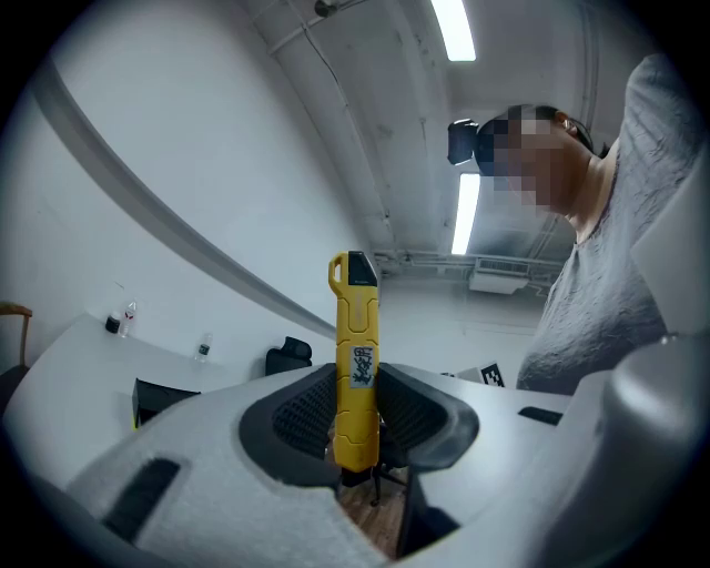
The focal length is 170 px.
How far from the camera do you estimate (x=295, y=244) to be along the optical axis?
4.756 ft

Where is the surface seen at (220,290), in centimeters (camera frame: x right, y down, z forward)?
(-95.9, 5.1, 100.8)

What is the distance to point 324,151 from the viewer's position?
1602 mm

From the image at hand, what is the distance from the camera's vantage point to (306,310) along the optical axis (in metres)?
1.667

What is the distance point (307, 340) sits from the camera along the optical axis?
1.937m

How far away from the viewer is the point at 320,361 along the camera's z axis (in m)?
2.194

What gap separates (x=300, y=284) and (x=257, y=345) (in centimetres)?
68.1

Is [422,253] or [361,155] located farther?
[422,253]

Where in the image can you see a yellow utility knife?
(355, 354)

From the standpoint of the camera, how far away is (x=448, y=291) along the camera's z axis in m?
3.190

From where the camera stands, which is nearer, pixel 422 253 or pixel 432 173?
pixel 432 173

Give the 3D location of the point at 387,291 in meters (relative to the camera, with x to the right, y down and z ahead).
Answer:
(0.723, 0.182, 3.642)

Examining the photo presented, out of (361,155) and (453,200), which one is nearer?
(361,155)

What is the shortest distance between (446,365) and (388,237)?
2.460 m

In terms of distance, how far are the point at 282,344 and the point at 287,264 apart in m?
0.828

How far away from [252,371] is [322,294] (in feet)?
3.446

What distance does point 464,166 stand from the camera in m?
1.547

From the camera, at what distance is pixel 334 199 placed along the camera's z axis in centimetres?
189.9
